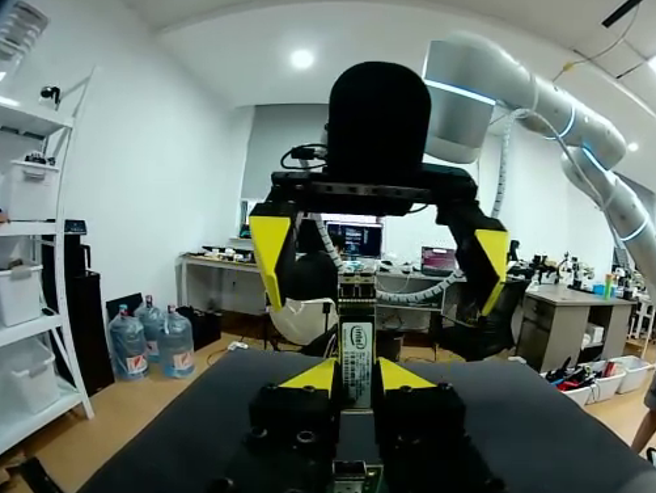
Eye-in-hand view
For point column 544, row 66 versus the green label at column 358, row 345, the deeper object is point column 544, row 66.
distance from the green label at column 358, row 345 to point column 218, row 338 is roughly 2.67 meters
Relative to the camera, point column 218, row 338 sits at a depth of 2.39 meters.
